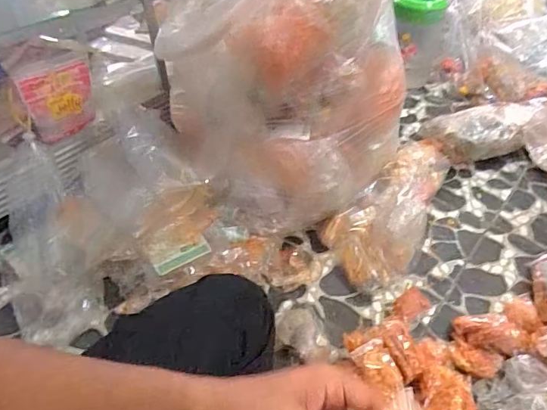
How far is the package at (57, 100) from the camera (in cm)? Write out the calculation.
Edge pixels: (41, 61), (73, 134)
True size ≈ 15.4 cm
Size in the image = √((73 - 41)² + (134 - 61)²) = 80 px
Focal length ≈ 440 px
Depth = focal length · true size / size in the image = 440 · 15.4 / 80 = 84.7 cm
